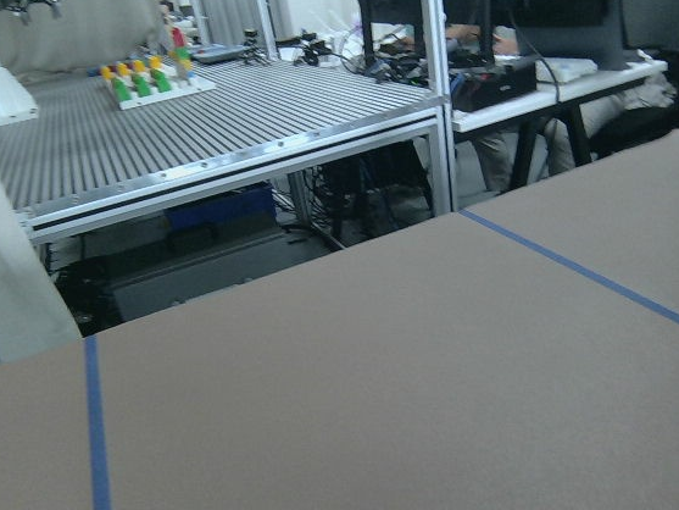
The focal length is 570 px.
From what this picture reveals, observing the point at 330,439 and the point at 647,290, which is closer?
the point at 330,439

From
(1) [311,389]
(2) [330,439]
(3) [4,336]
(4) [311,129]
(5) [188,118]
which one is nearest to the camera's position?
(2) [330,439]

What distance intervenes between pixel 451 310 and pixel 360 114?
806 mm

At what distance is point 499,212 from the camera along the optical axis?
24.02 inches

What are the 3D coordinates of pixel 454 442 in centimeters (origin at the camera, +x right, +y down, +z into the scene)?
(6.8, 11.2, 33.7)

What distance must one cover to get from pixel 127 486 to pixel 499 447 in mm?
225

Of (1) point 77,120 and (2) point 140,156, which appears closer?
(2) point 140,156

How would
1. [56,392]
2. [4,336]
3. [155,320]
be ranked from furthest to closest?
1. [4,336]
2. [155,320]
3. [56,392]

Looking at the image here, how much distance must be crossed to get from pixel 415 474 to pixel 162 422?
180mm

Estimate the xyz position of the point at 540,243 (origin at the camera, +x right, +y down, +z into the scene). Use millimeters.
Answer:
(190, -11, 537)

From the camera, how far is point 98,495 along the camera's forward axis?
342mm

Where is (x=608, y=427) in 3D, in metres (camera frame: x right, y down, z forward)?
(0.157, 0.101, 0.329)

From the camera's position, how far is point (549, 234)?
1.803 ft

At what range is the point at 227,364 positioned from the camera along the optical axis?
17.37 inches

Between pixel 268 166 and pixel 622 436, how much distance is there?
2.941 ft

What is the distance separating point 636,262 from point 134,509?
42.7cm

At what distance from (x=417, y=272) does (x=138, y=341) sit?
25.4cm

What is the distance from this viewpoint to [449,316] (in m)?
0.45

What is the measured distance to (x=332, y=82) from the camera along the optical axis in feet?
5.06

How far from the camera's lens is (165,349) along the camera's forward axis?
0.47 metres

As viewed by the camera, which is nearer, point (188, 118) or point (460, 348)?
point (460, 348)

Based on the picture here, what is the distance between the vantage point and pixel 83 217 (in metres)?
1.00

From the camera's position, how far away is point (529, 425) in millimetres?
340
